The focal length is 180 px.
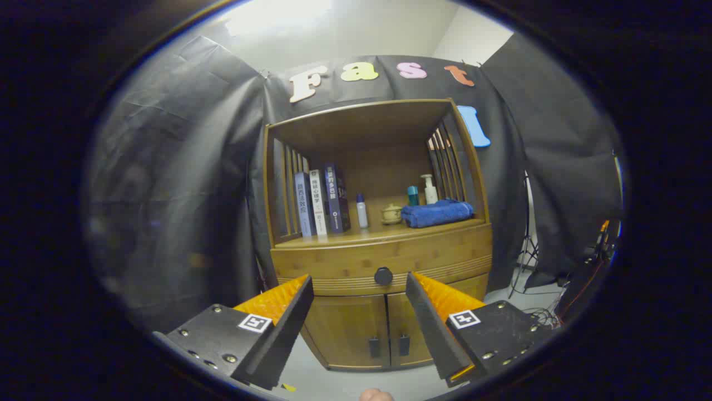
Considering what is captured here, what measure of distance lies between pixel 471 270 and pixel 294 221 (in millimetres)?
542

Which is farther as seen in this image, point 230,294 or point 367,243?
point 230,294

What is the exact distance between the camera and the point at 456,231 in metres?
0.37

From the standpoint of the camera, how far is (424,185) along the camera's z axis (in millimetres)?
730

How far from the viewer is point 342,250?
0.40 meters

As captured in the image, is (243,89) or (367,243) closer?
(367,243)

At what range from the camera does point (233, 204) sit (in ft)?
2.17

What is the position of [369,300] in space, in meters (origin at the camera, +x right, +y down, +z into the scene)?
(0.025, 0.256, 0.388)

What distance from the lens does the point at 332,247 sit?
0.40 metres

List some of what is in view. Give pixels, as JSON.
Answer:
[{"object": "countertop", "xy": [378, 232]}]

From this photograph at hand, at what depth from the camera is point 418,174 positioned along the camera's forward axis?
0.73m

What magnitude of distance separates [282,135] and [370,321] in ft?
2.18

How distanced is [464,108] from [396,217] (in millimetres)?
857

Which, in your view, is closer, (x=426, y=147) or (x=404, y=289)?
(x=404, y=289)

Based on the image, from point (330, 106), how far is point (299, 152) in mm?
411

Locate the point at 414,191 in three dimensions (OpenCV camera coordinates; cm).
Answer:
(20.4, -6.7, 64.0)

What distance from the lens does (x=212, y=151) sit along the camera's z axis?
0.51 m

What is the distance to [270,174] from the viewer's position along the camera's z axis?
44.1cm
